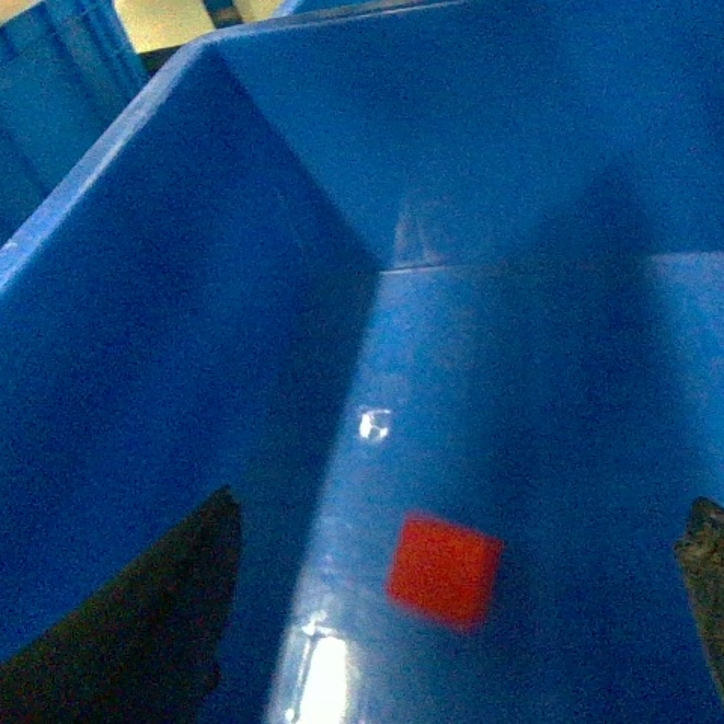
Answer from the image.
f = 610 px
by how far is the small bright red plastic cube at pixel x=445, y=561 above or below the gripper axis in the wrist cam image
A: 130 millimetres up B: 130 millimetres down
B

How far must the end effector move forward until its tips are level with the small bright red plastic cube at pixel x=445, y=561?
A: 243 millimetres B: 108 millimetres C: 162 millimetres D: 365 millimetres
B

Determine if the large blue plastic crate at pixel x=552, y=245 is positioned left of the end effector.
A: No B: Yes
A

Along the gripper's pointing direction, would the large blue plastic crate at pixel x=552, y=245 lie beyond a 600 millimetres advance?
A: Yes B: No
B

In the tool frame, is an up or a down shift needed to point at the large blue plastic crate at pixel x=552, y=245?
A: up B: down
B

